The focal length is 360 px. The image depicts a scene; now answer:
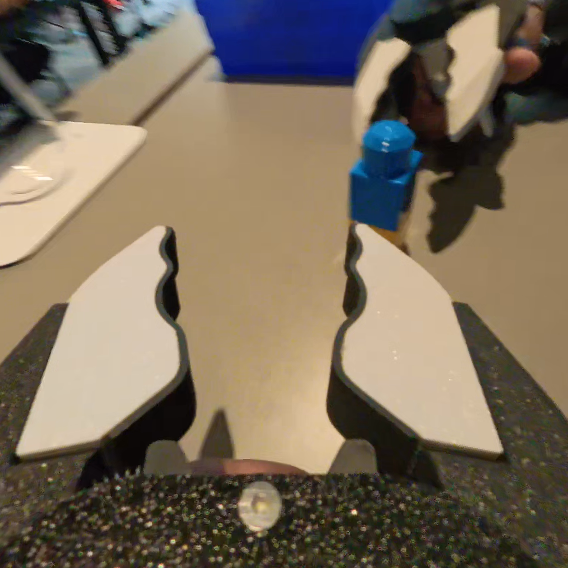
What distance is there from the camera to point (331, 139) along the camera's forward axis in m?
0.358

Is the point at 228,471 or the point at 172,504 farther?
the point at 228,471

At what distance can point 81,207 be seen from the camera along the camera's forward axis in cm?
34.5

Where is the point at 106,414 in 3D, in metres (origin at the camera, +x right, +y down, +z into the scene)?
(-0.032, 0.023, 0.065)

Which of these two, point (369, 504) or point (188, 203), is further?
point (188, 203)

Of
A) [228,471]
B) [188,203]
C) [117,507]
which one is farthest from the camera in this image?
[188,203]

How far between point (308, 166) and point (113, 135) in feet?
0.832

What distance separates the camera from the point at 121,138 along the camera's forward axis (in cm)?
41.0

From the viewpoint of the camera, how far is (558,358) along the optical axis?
0.687ft

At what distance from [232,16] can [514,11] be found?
0.318 metres

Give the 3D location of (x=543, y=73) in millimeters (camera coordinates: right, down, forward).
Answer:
(230, -190, 327)

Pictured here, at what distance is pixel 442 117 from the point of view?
0.957 ft

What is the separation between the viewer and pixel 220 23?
1.368ft

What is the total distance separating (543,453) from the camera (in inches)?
2.59

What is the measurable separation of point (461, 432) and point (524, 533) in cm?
1.5

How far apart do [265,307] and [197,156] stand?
0.687 ft

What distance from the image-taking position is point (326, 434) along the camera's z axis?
200 millimetres

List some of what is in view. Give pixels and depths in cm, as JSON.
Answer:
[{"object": "blue bin", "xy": [299, 23], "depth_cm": 38.9}]
